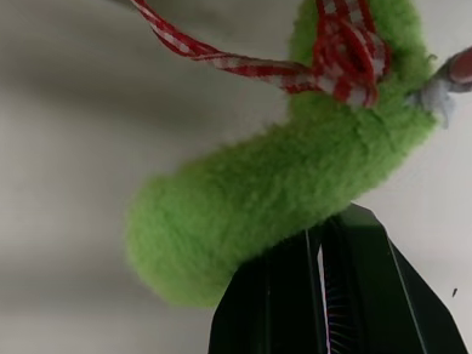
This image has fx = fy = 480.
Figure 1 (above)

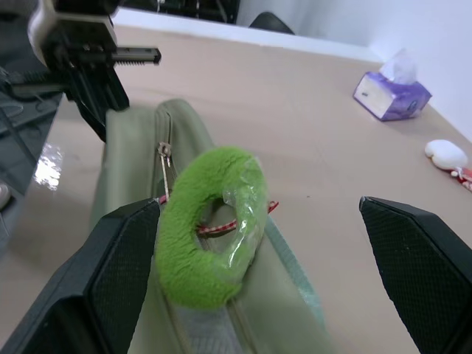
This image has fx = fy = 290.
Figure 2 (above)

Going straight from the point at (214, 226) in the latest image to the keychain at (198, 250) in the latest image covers 1.7 cm.
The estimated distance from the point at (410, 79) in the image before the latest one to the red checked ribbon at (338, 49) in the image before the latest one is 1.2 cm.
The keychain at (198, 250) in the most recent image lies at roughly 13.8 cm from the camera.
